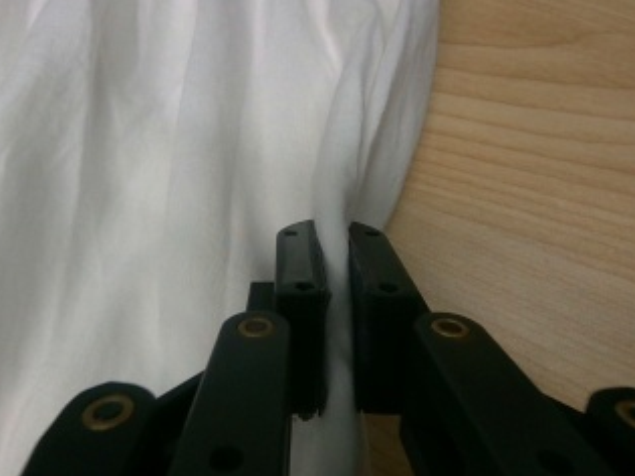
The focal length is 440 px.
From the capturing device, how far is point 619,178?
13.0 centimetres

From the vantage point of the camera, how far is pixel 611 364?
0.113 m

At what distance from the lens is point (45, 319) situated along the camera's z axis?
0.419ft

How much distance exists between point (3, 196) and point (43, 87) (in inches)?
1.88

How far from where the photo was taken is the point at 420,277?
0.127m

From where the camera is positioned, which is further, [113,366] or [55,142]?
[55,142]

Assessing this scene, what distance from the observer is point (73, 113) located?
0.161 m

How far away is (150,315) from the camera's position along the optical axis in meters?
0.122

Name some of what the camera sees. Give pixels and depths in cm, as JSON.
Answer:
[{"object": "skirt", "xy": [59, 180], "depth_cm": 15.2}]

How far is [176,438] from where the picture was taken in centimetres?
6.1

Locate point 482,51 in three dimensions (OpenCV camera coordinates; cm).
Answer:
(5.5, -6.2, 15.0)

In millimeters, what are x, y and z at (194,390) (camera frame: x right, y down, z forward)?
(-19, 23, 65)

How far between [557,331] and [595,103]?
0.073 metres

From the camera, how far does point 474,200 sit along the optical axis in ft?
0.428

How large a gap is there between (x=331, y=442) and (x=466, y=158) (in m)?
0.092

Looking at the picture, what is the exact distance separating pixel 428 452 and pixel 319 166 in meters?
0.076

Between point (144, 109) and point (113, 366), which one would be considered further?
point (144, 109)

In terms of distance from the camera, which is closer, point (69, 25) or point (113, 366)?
point (113, 366)
